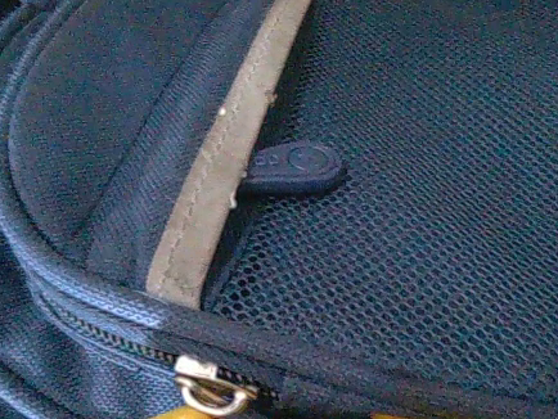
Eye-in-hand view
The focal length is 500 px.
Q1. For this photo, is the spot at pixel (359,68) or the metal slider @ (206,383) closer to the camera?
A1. The metal slider @ (206,383).

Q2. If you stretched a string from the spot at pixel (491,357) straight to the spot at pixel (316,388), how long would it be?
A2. 3.3 centimeters.

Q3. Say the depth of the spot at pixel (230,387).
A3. 7.6 centimeters.

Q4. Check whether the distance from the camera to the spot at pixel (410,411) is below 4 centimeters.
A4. No.

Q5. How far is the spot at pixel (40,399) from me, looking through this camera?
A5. 9.3 centimeters.

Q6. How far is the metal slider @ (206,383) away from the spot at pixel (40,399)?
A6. 3.8 centimeters.

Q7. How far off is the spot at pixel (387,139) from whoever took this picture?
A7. 11.8 centimeters.

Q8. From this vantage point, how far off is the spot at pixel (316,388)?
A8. 7.4 centimeters.

